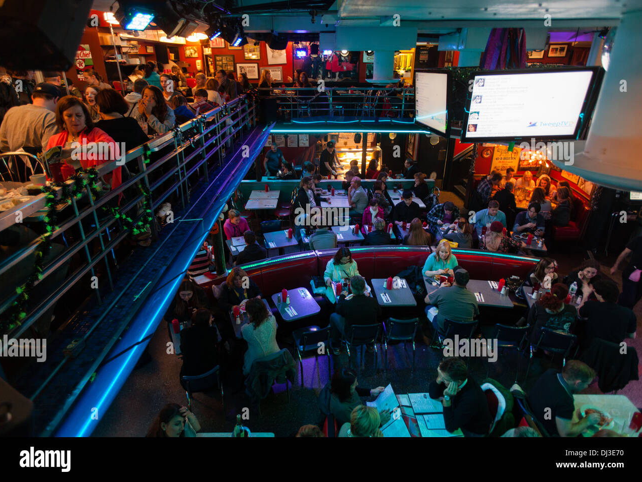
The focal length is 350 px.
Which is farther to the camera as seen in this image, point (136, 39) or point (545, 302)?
point (136, 39)

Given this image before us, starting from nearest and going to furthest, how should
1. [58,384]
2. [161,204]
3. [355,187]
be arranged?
1. [58,384]
2. [161,204]
3. [355,187]

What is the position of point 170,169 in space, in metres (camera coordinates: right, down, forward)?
(-1.91, -0.91, 4.42)

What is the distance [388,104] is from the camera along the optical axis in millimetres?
11745

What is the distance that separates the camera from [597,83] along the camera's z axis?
2.62 metres

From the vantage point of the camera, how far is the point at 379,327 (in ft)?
15.6

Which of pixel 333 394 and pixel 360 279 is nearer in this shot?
pixel 333 394

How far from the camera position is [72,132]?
2.94 meters

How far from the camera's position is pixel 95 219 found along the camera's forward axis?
2.64 m

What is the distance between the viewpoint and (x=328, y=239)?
6332 mm

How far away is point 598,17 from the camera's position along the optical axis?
2080 millimetres

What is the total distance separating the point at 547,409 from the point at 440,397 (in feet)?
3.09

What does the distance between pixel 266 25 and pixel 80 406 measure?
9485 mm

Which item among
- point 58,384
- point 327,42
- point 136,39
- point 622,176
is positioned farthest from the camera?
point 136,39

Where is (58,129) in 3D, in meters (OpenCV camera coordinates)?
(-2.40, -1.02, 3.19)

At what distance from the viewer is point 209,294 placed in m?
5.20

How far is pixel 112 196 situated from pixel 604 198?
9408 mm

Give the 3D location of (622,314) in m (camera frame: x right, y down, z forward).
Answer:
(3.55, 0.86, 4.08)

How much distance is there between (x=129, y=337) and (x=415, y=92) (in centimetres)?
415

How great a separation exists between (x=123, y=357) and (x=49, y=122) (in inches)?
93.0

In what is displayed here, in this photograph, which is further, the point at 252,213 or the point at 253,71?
the point at 253,71

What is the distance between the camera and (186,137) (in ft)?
15.3

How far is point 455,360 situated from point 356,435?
3.68 ft
